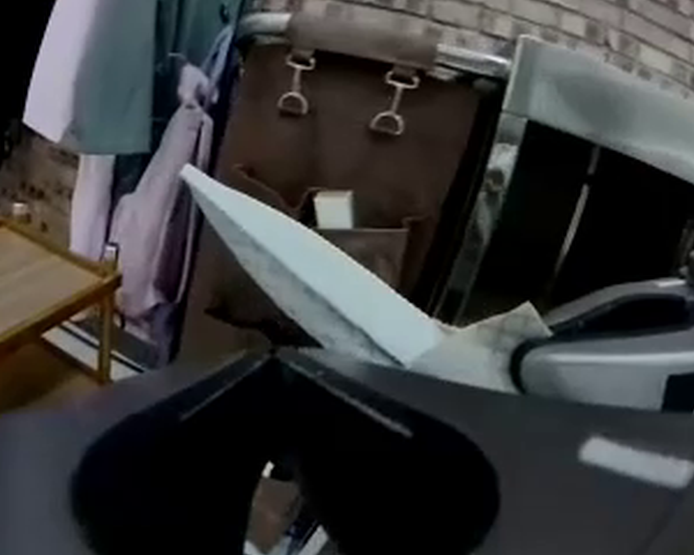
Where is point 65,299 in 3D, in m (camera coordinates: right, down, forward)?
(-0.343, 0.047, 0.354)

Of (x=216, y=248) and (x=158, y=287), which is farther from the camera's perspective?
(x=158, y=287)

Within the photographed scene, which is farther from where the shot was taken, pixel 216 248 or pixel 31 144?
pixel 31 144

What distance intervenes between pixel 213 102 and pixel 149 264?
0.33 meters

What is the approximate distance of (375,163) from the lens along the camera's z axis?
35.7 cm

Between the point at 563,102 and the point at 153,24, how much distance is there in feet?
1.71

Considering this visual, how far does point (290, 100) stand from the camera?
1.089ft

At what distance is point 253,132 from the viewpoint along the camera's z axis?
14.34 inches

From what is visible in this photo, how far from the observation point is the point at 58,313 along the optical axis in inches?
13.27

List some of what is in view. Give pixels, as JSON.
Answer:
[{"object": "slipper", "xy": [299, 271]}]

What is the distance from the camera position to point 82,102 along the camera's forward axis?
35.3cm

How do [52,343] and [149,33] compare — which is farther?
[52,343]

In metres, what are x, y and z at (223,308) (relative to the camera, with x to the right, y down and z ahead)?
(-0.160, 0.046, 0.449)

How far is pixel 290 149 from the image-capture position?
0.36 meters

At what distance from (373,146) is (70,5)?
0.52 metres

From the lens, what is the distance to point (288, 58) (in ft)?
1.00

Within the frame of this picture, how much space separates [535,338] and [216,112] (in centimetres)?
62.6

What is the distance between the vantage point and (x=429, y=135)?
1.119 feet
